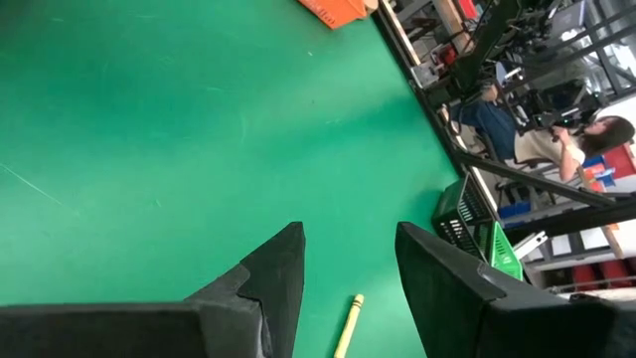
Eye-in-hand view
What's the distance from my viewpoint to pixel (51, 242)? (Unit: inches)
6.4in.
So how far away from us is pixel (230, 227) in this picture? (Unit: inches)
About 9.8in.
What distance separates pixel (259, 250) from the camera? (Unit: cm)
Roughly 8.4cm from the viewpoint.
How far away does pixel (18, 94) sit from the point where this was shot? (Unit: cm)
Around 17.5cm.
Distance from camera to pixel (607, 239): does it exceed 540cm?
No.
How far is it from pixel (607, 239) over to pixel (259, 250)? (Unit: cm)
About 419.4cm apart.
